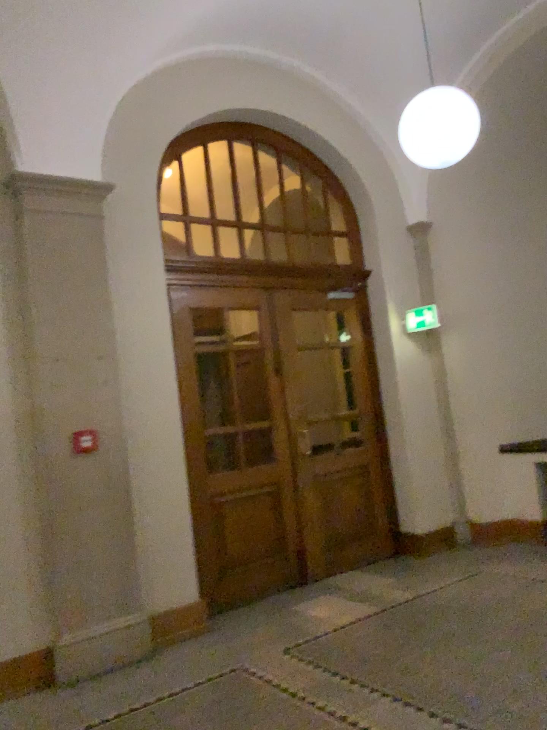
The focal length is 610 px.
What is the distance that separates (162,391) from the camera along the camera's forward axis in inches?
180

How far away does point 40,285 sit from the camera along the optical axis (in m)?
4.05

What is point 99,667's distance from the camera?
12.7 ft

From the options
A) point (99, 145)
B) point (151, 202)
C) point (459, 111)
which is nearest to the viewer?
point (459, 111)

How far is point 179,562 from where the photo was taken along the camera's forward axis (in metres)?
4.48

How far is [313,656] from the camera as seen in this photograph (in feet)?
12.3

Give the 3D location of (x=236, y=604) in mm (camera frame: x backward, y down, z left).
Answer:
(-4945, 2001, 289)

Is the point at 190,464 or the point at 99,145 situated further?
the point at 190,464

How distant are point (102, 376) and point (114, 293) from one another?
2.15ft

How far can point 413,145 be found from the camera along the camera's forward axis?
380 cm

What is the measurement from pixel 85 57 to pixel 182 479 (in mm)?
3060

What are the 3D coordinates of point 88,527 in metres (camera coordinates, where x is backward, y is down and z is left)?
(-4.02, 1.12, 1.21)

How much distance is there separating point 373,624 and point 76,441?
2.35 metres

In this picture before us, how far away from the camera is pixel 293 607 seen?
15.5 ft

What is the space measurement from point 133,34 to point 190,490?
3395 millimetres

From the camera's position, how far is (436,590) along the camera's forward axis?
4758mm

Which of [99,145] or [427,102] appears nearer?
[427,102]

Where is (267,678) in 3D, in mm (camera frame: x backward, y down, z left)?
(-3518, 1850, 25)

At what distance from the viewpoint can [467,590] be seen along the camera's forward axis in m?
4.66

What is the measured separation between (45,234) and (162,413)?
1499 millimetres

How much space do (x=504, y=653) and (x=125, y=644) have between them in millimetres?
2354

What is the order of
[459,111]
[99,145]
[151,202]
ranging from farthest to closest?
[151,202], [99,145], [459,111]
